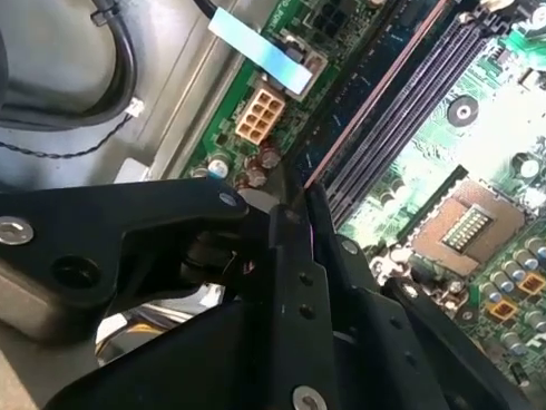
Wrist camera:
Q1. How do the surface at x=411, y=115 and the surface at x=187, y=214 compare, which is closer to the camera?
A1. surface at x=187, y=214

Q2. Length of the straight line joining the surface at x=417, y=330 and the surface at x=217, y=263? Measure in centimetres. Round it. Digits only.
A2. 5

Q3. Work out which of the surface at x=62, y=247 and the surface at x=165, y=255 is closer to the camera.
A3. surface at x=62, y=247

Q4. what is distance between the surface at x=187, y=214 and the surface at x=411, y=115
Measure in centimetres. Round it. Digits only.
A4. 10

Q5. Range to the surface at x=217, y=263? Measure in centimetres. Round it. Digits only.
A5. 11

